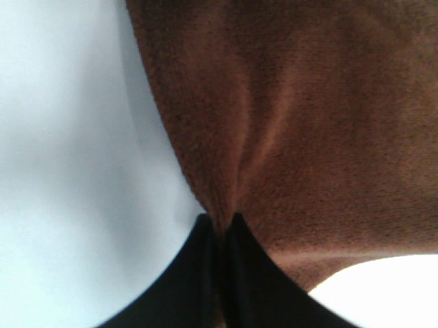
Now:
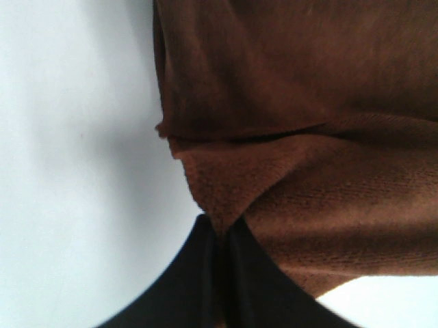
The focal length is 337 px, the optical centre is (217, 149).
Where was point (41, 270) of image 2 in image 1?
out of view
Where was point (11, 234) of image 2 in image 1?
out of view
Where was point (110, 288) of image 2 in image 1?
out of view
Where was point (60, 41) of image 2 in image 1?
out of view
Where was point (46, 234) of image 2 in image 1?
out of view
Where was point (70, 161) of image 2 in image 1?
out of view
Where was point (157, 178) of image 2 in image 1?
[116, 209]
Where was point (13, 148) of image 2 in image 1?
out of view
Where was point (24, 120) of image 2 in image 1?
out of view
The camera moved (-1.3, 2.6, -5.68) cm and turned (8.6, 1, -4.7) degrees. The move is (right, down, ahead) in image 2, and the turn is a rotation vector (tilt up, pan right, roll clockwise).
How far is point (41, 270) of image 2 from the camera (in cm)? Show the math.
Same point in image 1: out of view, so can't triangulate
Depth: about 19.4 cm
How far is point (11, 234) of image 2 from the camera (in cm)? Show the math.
Same point in image 1: out of view, so can't triangulate
Depth: about 18.6 cm
